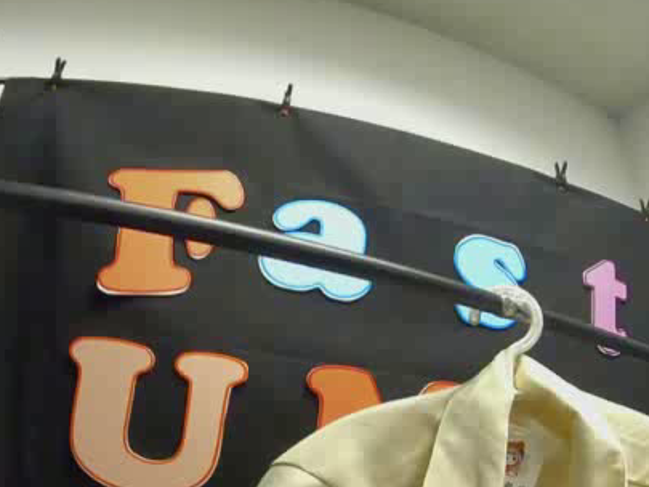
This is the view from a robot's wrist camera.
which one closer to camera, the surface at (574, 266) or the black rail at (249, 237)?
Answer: the black rail at (249, 237)
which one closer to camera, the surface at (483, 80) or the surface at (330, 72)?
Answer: the surface at (330, 72)
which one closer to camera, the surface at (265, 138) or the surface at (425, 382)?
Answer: the surface at (425, 382)
